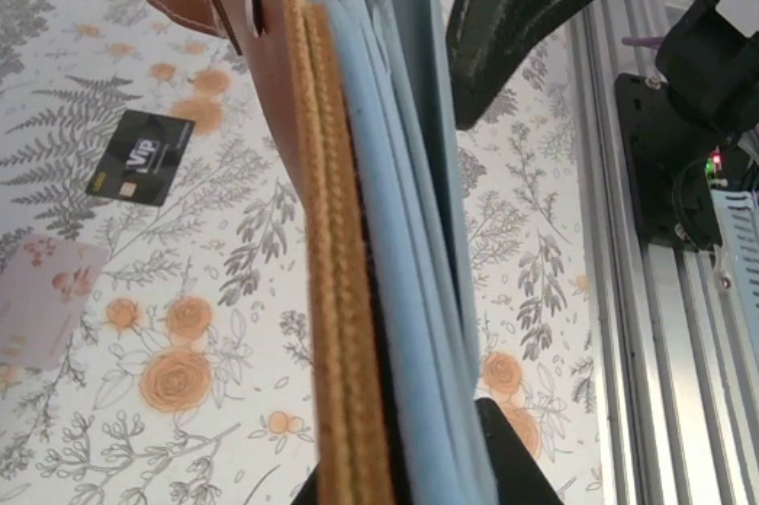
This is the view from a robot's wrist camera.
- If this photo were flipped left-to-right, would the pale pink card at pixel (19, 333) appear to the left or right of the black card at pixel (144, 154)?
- right
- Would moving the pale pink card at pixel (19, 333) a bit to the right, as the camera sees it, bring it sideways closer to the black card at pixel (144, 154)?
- yes
